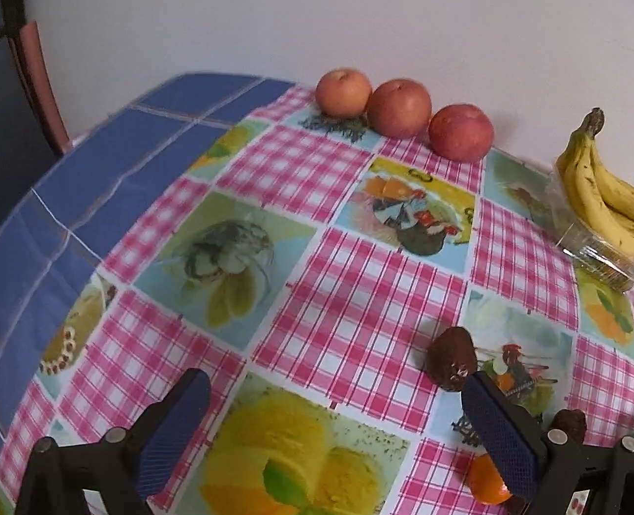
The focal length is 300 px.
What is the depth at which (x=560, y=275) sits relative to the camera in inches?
8.71

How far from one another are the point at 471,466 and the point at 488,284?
13.9 cm

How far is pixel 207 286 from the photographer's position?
0.695 feet

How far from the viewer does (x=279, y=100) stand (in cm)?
38.2

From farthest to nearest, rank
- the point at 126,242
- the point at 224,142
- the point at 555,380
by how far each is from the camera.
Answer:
the point at 224,142 > the point at 126,242 > the point at 555,380

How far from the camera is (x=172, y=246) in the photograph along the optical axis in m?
0.232

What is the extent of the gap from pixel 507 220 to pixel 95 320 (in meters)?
0.386

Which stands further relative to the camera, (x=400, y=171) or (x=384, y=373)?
(x=400, y=171)

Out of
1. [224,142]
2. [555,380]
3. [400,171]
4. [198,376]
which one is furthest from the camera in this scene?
[224,142]

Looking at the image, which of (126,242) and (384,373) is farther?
(126,242)

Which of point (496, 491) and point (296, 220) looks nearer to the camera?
point (496, 491)

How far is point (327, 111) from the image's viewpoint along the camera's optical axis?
341mm

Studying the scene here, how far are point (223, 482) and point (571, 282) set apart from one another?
336 mm

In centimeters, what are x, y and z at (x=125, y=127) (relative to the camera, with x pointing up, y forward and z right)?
(20.3, 36.2, -29.1)

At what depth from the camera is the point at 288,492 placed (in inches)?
5.31

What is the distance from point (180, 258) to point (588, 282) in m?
0.391

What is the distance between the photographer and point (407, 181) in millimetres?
279

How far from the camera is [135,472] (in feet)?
0.167

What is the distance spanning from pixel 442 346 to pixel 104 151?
456mm

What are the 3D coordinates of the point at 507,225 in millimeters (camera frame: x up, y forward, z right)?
(35, 256, 187)

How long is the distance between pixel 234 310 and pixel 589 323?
1.015 feet

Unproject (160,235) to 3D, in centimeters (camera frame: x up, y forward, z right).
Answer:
(2.1, 23.9, -13.7)

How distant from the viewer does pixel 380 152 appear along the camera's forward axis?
310 mm
